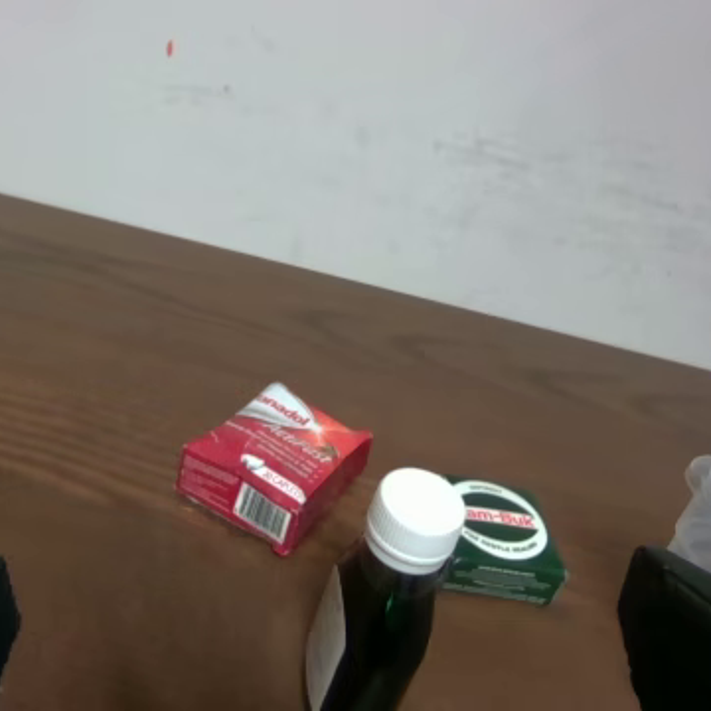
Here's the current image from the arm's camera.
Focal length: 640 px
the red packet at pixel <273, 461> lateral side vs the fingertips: Left
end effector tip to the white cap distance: 11.2 centimetres
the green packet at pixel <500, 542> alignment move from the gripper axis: 9.9 centimetres right; 15.3 centimetres down
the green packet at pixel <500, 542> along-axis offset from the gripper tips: 17.8 centimetres
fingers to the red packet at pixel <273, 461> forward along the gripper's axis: 19.5 centimetres
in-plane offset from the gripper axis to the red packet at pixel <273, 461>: 1.5 centimetres left; 11.6 centimetres down
